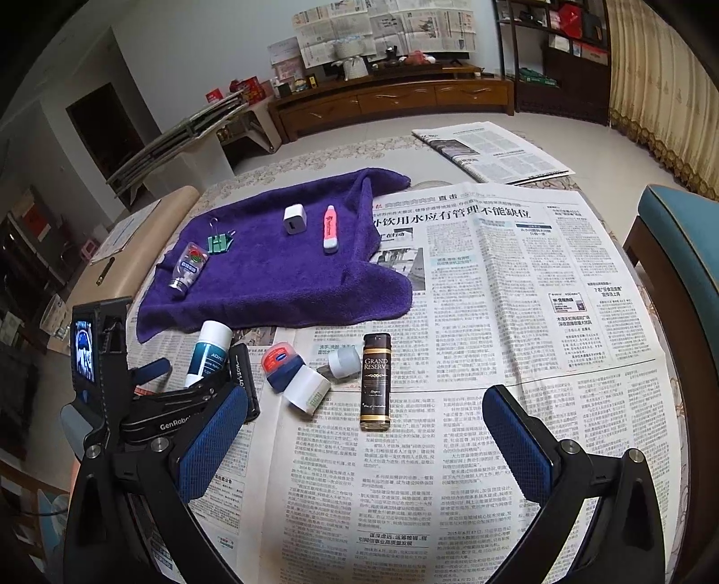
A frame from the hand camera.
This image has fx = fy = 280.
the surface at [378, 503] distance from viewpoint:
16.0 centimeters
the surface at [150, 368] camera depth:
22.1 centimeters
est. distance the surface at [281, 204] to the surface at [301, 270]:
15.1 centimeters
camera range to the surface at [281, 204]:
38.7 centimeters
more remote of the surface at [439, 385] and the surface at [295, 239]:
the surface at [295, 239]
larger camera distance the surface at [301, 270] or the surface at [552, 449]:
the surface at [301, 270]
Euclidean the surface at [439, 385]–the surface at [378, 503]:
10.2 centimeters
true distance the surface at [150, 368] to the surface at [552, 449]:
32.4 centimeters
